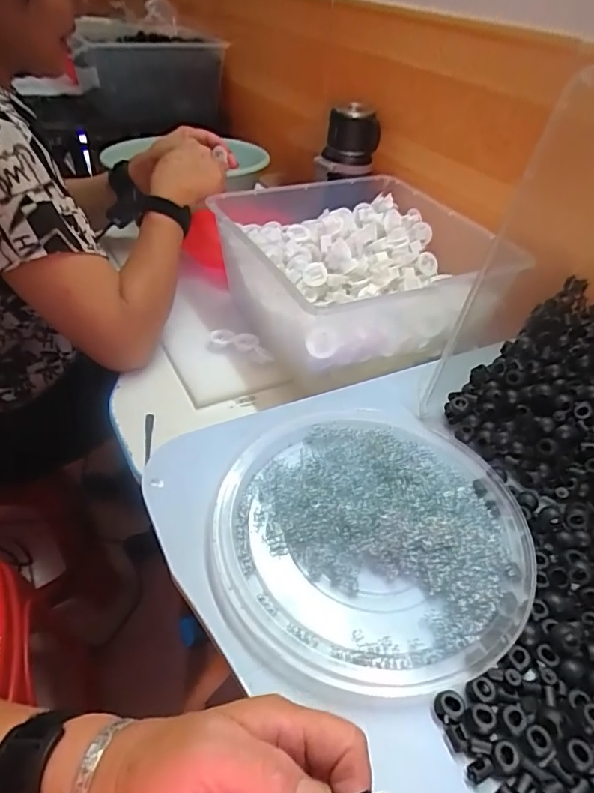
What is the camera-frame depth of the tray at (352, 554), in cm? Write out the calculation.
Opposite edges: (207, 556), (534, 556)
Actual span parallel to the image plane: about 24.8 cm
Apparent span = 534 - 207 = 327 px
Focal length: about 520 px
Distance = focal length * actual span / apparent span = 520 * 24.8 / 327 = 39.4 cm
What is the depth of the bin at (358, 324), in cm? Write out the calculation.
Opposite edges: (223, 263), (531, 263)
Actual span parallel to the image plane: about 40.5 cm
Apparent span = 531 - 223 = 308 px
Distance = focal length * actual span / apparent span = 520 * 40.5 / 308 = 68.4 cm
